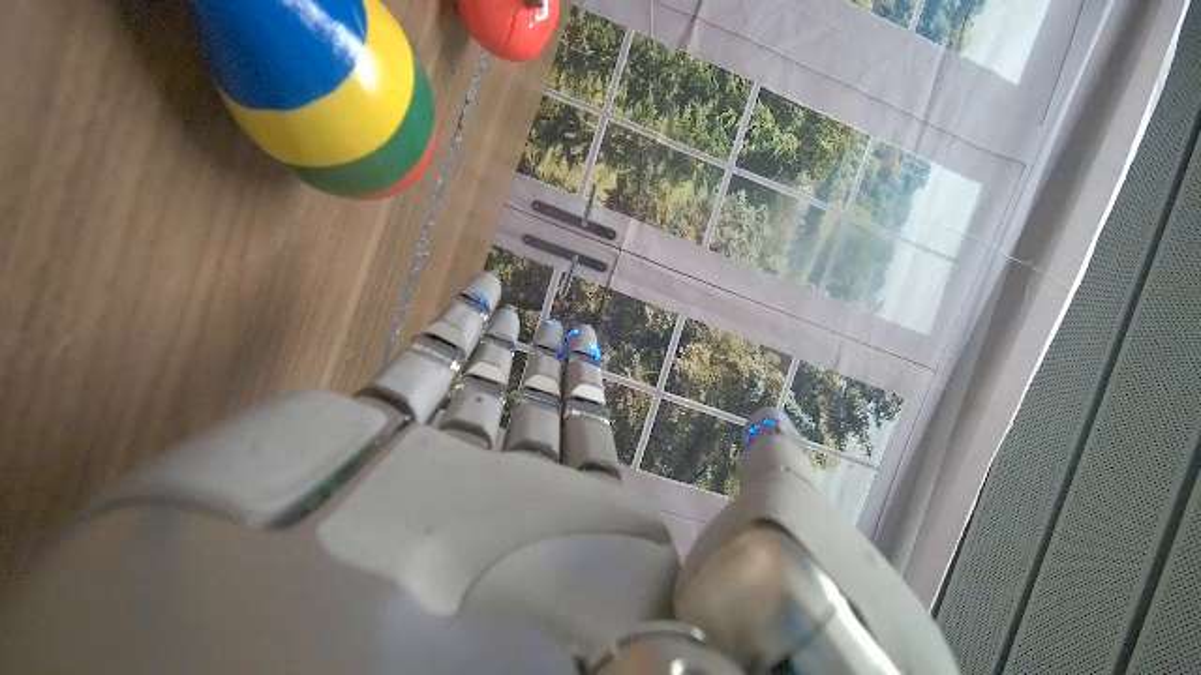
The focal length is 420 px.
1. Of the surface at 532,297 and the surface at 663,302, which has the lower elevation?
surface at 532,297
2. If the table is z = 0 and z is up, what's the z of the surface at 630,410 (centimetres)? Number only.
26.5
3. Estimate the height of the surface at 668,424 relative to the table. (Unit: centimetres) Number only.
32.8
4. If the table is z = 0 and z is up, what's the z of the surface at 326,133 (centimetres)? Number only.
4.2
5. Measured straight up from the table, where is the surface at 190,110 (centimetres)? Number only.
0.0
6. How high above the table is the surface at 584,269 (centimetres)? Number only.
13.0
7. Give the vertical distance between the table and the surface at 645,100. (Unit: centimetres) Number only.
13.3
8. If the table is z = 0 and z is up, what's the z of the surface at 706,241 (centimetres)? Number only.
28.5
